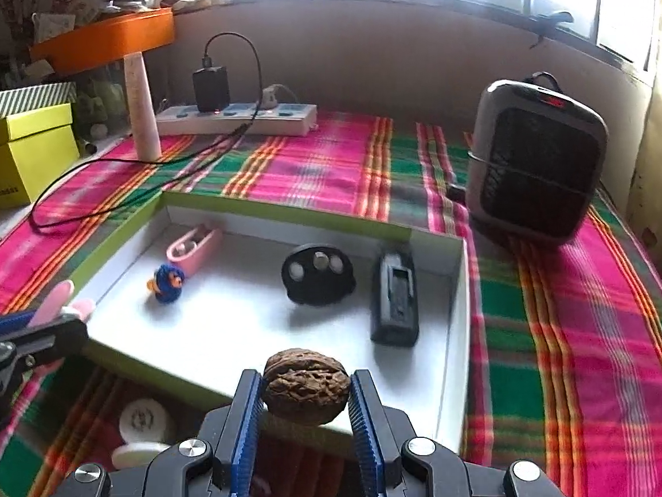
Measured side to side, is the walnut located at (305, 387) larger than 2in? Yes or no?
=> No.
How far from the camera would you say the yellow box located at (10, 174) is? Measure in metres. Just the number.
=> 0.330
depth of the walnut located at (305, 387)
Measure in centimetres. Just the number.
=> 10.6
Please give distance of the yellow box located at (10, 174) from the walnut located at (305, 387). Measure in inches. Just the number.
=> 19.0
